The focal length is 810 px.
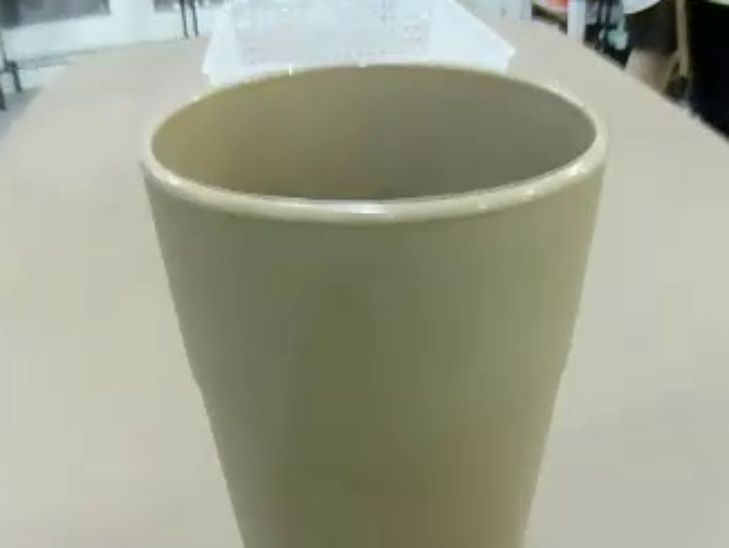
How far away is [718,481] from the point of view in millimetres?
277

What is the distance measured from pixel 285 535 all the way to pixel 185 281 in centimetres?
6.0

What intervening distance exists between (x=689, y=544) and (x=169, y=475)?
0.191m

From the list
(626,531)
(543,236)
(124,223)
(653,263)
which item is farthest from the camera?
(124,223)

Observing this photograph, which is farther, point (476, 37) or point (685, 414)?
point (476, 37)

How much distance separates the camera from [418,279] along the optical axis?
0.404 feet

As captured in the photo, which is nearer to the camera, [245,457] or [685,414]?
[245,457]

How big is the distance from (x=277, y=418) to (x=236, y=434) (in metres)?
0.016

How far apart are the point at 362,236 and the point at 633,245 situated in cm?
35.2

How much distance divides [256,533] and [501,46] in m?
0.473

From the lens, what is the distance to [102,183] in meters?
0.550

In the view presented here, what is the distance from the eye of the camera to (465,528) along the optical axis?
0.159 m

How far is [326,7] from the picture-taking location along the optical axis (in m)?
0.735

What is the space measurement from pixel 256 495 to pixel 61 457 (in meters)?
0.173

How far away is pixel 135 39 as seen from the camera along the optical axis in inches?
149.97

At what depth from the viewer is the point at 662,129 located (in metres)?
0.608

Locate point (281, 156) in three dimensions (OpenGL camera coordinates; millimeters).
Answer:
(-19, 28, -189)

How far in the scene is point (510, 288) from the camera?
0.431 feet

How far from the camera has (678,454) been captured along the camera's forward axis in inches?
11.47

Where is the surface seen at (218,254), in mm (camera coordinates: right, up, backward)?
(-23, 3, -130)

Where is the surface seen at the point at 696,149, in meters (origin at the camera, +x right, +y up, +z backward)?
(0.246, 0.096, -0.569)

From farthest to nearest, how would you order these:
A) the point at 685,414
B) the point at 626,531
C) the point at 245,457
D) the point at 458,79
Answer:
the point at 685,414
the point at 626,531
the point at 458,79
the point at 245,457

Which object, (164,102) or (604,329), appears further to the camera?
(164,102)
